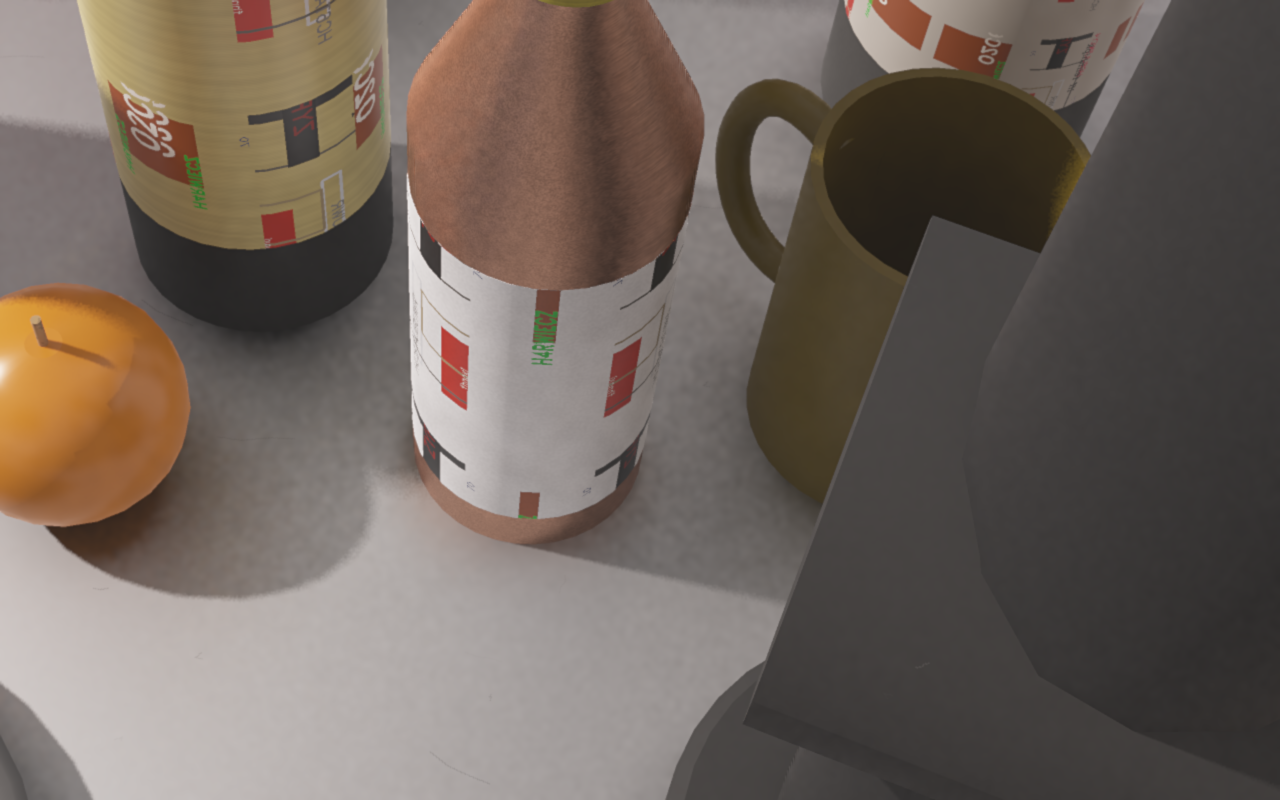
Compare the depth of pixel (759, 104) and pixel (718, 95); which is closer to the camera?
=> pixel (759, 104)
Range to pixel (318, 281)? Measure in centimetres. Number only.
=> 50.6
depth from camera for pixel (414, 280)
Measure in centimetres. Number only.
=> 42.1
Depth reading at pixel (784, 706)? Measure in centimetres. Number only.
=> 27.3
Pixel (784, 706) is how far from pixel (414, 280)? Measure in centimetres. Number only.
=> 18.2
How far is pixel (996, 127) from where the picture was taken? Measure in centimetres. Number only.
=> 46.2
